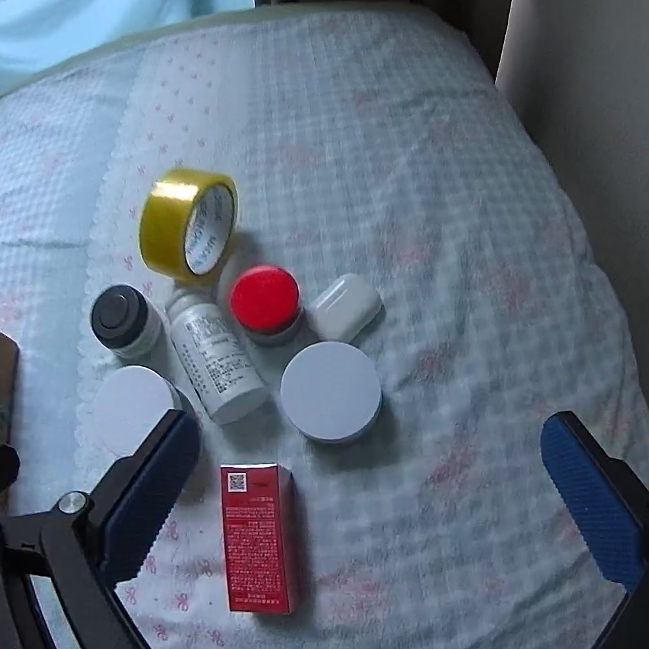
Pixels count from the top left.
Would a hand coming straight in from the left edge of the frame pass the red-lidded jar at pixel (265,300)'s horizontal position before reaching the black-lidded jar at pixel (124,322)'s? No
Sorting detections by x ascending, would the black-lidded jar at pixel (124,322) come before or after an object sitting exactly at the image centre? Before
